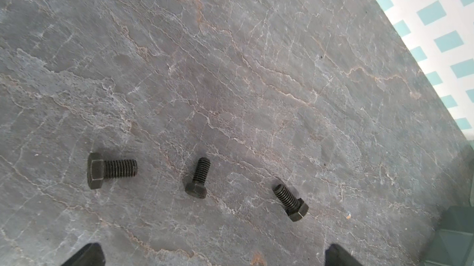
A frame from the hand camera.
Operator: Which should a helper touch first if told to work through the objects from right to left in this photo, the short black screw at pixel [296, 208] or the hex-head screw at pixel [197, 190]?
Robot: the short black screw
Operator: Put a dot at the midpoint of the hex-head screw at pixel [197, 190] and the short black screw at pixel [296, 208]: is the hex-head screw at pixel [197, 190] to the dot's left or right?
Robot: left
